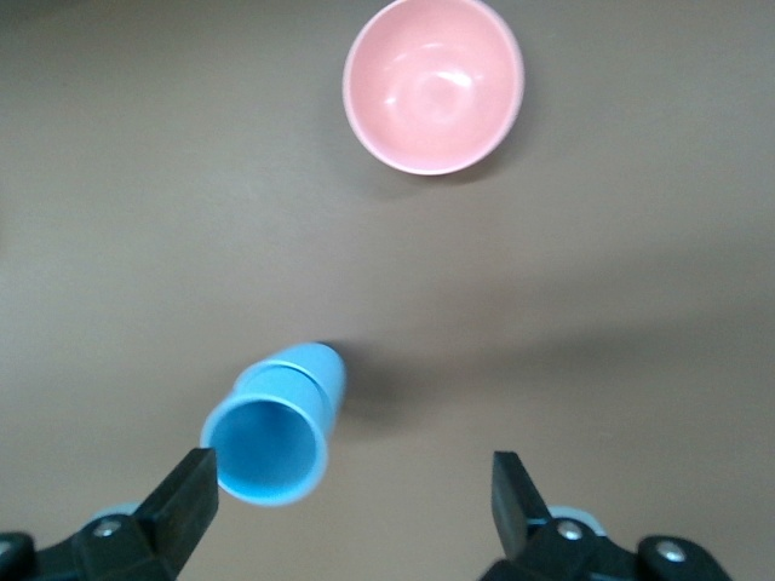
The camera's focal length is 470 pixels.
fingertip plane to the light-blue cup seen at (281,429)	0.20 metres
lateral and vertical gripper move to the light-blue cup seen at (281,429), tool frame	0.07 metres to the left, 0.07 metres down
